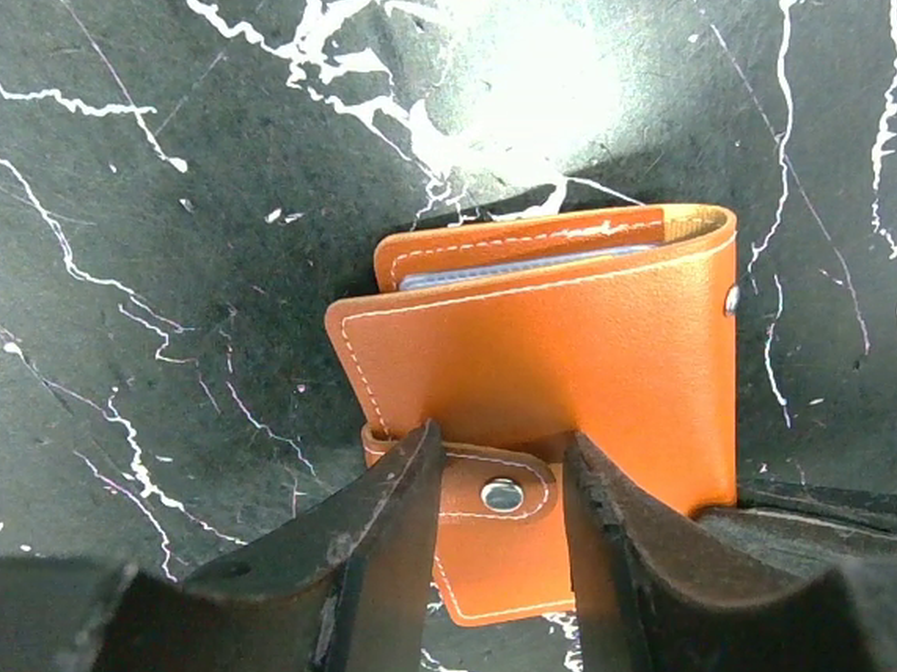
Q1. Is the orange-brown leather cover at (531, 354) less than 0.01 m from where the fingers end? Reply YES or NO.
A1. NO

